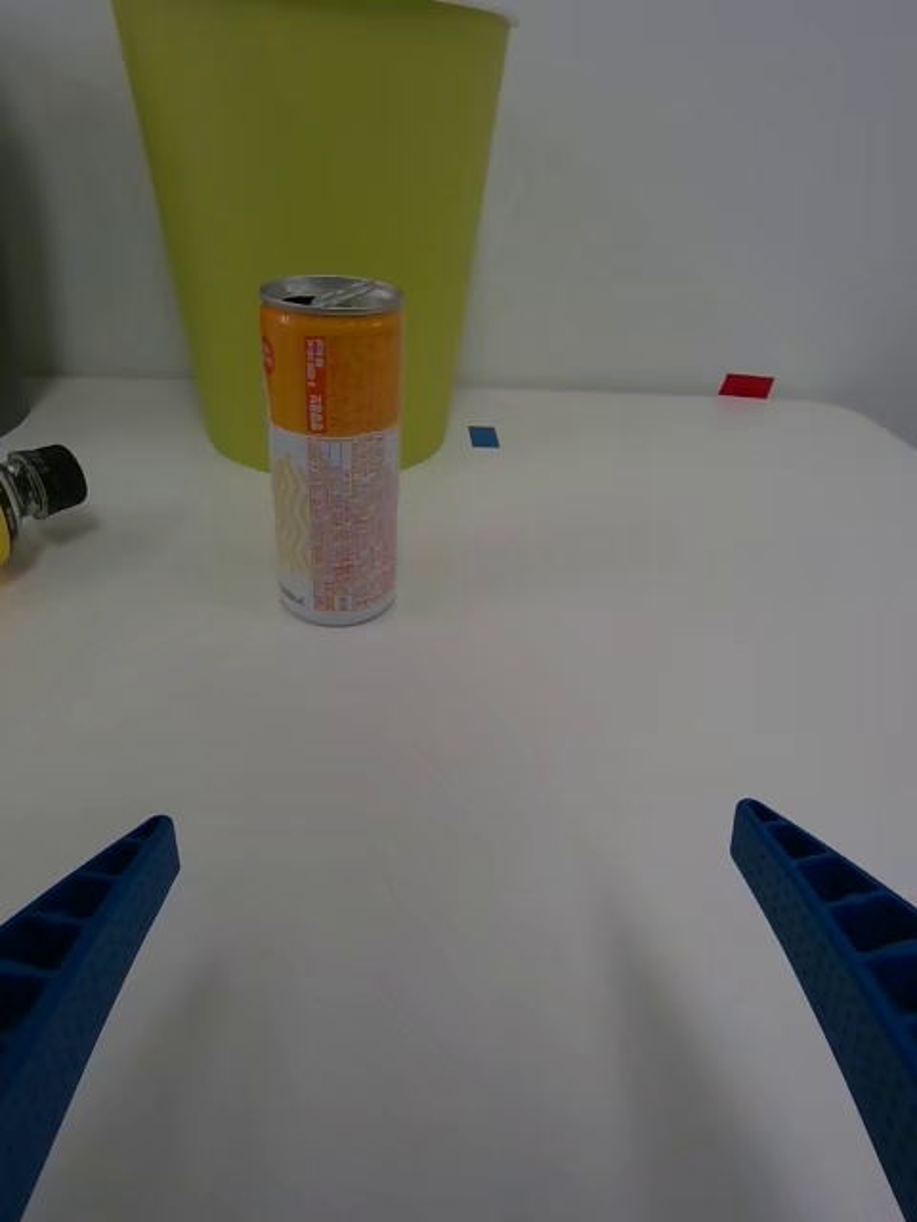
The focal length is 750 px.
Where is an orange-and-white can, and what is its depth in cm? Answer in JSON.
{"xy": [333, 453], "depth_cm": 27.7}
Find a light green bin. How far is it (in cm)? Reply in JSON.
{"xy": [314, 210], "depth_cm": 35.5}
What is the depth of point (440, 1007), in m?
0.19
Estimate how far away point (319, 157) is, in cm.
34.0
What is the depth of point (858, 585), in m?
0.39
